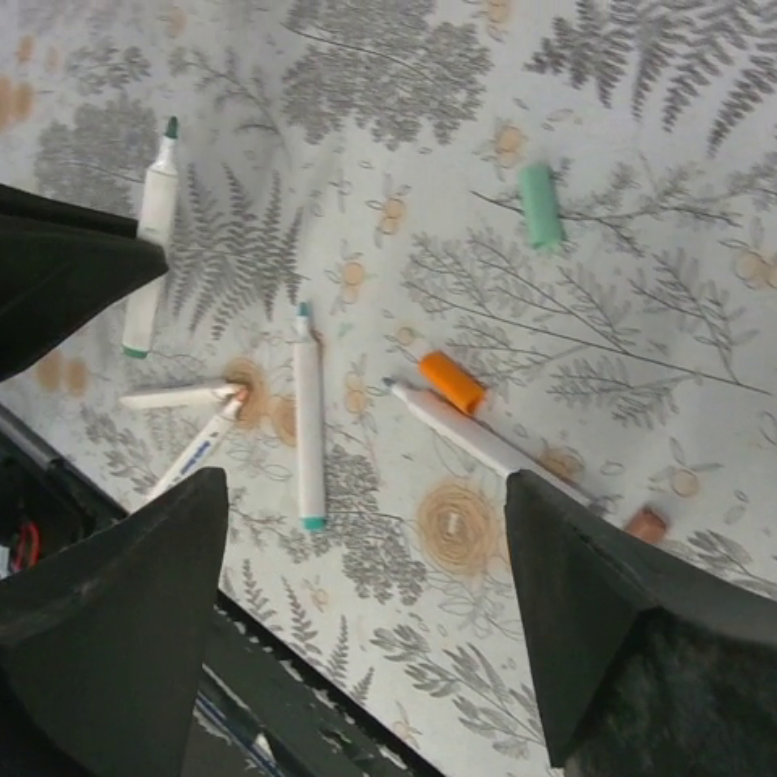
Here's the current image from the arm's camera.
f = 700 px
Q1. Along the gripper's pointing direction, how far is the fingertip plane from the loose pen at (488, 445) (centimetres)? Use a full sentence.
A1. The loose pen at (488, 445) lies ahead of the gripper tips, along the gripper axis, by 8 cm.

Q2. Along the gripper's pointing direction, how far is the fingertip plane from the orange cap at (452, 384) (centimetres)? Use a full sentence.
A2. The orange cap at (452, 384) lies ahead of the gripper tips, along the gripper axis, by 11 cm.

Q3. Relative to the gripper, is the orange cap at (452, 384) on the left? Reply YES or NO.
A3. NO

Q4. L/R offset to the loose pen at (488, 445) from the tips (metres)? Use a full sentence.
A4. The side offset from the fingertips to the loose pen at (488, 445) works out to 0.05 m right.

